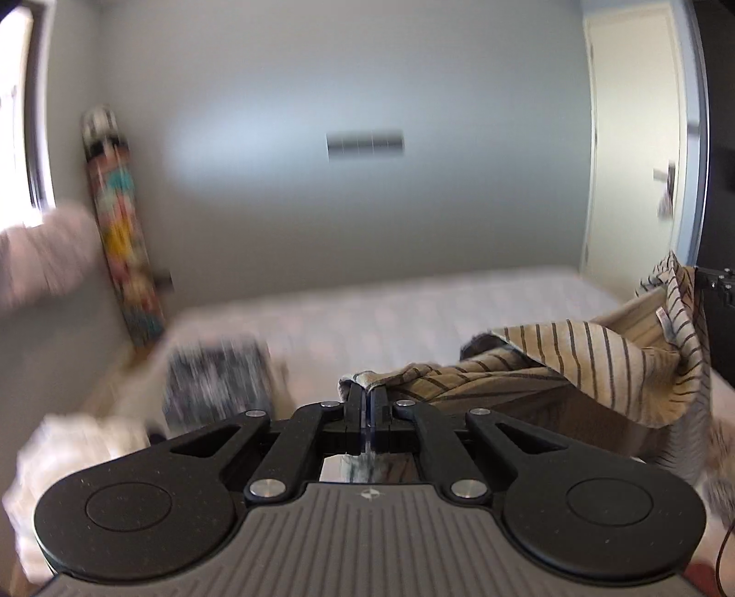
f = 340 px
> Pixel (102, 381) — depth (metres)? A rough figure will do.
1.43 metres from the camera.
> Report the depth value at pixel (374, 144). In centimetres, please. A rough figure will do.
177 centimetres, roughly.
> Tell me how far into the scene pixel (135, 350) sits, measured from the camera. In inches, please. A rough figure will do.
Approximately 72 inches.
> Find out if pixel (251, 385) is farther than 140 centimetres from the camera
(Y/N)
N
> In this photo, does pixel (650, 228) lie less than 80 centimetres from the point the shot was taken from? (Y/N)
N
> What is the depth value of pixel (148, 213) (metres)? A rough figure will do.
Roughly 1.68 metres from the viewpoint.
